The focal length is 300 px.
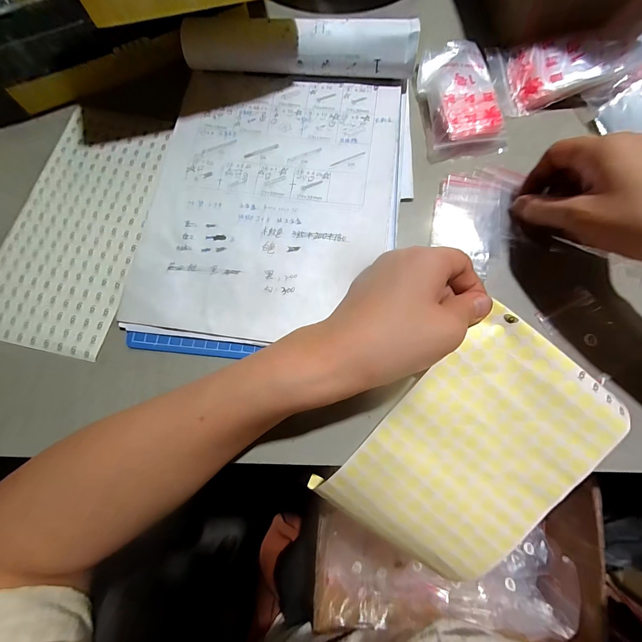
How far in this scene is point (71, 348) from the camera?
0.242m

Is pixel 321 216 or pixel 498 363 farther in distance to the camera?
pixel 321 216

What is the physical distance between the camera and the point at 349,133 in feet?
0.924

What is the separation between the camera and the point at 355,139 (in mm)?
279

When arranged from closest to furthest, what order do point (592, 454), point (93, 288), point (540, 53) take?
point (592, 454) → point (93, 288) → point (540, 53)

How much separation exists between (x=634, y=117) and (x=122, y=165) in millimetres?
483

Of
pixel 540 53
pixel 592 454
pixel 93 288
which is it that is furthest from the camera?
pixel 540 53

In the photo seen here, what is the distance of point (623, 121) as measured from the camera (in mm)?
280

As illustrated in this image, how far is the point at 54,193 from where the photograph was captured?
0.923 feet

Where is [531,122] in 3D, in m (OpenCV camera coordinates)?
(0.207, -0.195, 0.295)

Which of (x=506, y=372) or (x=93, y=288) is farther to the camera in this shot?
(x=93, y=288)

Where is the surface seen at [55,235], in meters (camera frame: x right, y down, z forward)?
(-0.240, -0.077, 0.272)

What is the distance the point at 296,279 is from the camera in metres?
0.252

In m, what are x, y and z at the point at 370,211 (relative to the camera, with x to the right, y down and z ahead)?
(0.044, -0.096, 0.264)

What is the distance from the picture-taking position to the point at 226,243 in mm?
260

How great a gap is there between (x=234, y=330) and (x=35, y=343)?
6.36 inches

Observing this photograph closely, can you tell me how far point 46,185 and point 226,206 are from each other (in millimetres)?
176

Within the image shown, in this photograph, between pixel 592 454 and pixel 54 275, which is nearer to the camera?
pixel 592 454

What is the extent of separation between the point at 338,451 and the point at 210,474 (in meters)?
0.089

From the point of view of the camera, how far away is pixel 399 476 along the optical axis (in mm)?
216

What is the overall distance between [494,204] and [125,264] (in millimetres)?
331

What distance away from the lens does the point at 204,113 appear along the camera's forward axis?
0.951ft

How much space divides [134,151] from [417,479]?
1.257ft
